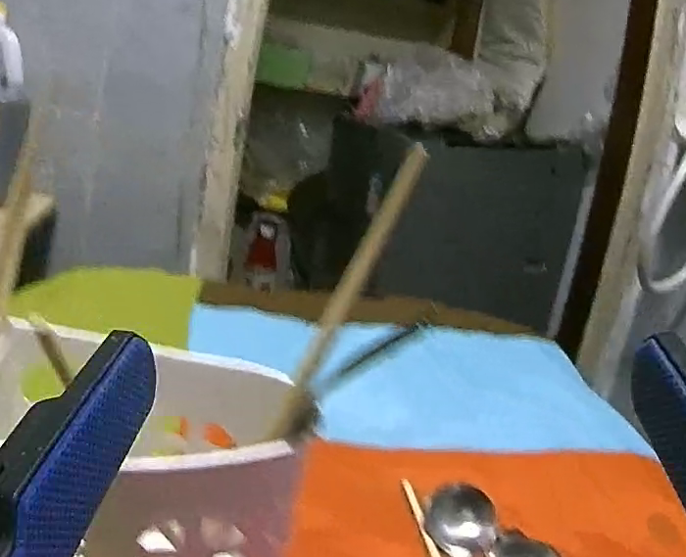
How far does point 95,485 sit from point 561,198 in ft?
4.54

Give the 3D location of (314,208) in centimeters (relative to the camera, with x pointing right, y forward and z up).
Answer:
(-8.6, 178.3, 20.8)

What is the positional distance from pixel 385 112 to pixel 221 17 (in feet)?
2.14

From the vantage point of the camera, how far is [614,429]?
43.6cm

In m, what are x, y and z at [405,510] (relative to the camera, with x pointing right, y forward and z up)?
(0.034, 0.337, -0.139)

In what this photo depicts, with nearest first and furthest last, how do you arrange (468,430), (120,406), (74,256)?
(120,406), (468,430), (74,256)

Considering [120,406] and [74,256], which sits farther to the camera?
[74,256]

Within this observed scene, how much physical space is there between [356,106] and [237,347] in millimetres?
1519

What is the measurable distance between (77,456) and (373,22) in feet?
6.98

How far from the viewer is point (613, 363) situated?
1.05m

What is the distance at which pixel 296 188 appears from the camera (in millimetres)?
1849

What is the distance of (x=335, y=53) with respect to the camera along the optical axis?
79.32 inches

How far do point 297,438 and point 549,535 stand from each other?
0.724ft

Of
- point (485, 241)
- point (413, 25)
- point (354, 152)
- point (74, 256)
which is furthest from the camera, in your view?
point (413, 25)

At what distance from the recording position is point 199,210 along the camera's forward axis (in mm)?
822

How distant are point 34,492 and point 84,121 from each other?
772mm

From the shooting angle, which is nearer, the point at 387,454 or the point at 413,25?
the point at 387,454

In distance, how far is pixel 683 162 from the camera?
80.5cm

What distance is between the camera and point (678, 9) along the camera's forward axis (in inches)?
33.26

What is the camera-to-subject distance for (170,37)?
28.57 inches

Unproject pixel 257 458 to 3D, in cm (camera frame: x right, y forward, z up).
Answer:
(-2.6, 17.8, -5.6)

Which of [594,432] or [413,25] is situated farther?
[413,25]

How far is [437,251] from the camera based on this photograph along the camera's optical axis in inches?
51.08
